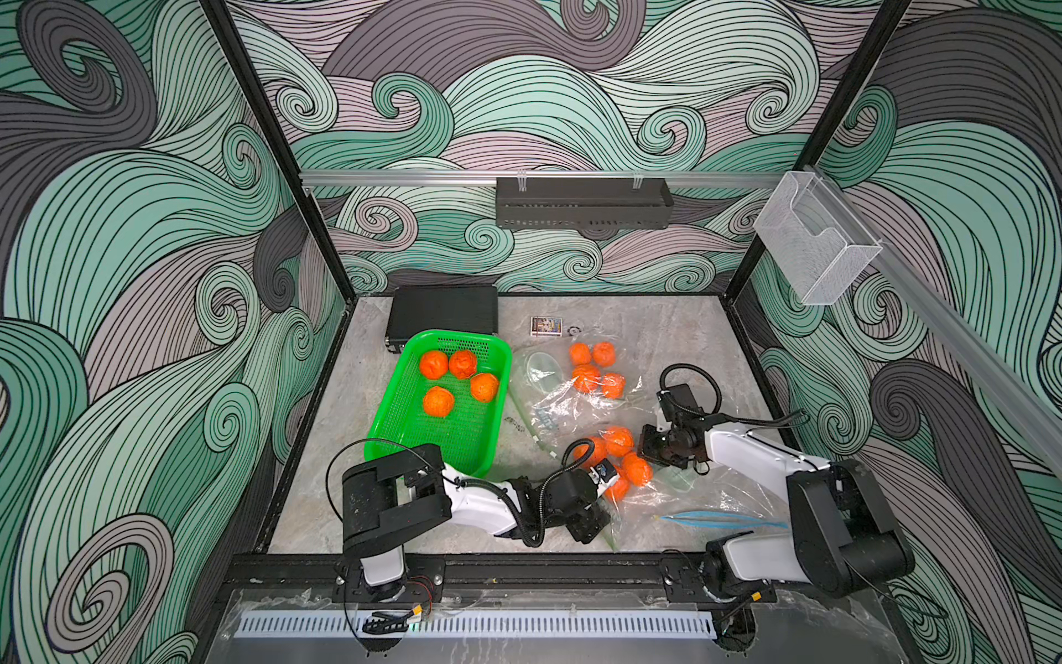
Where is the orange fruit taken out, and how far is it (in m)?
(433, 364), 0.987 m
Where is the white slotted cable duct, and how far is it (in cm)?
(436, 625), 70.9 cm
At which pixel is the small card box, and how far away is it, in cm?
(541, 326), 113.5 cm
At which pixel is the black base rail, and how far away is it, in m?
(423, 575), 0.742 m
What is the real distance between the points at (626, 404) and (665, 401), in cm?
23.0
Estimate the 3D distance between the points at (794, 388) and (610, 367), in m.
0.454
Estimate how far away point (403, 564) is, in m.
0.619
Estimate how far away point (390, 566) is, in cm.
59.5
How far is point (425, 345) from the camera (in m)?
1.013
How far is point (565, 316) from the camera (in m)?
1.181
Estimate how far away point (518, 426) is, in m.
0.957
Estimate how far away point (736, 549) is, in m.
0.623
